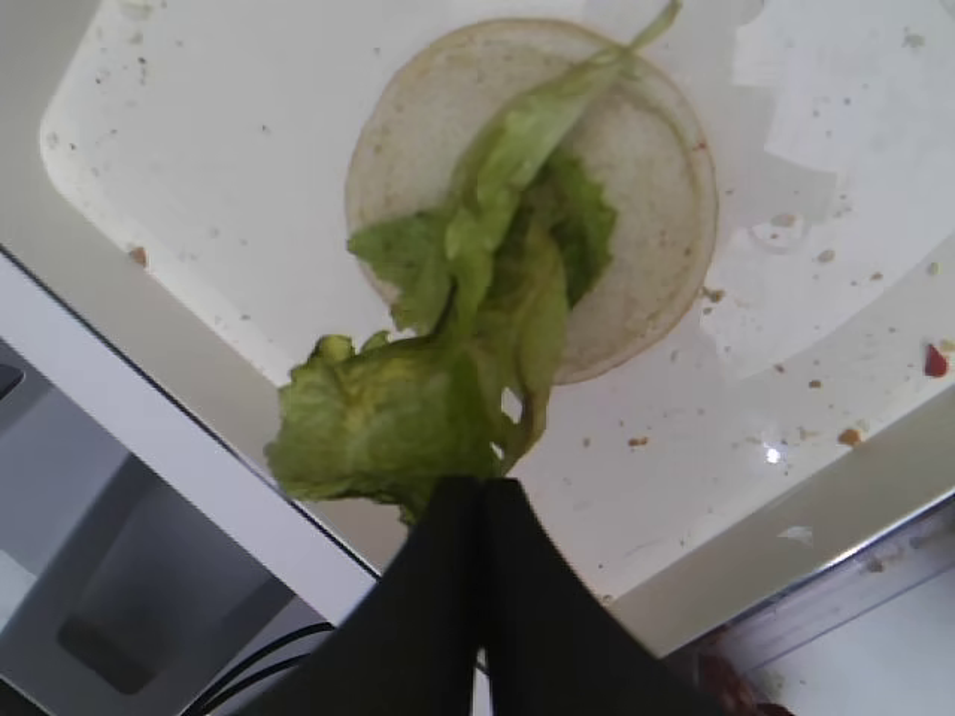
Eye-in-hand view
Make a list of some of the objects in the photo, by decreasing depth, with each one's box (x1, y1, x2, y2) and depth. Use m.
gray plastic part: [0, 456, 292, 716], 0.424 m
white plastic tray: [39, 0, 955, 598], 0.210 m
round tortilla: [346, 19, 718, 383], 0.175 m

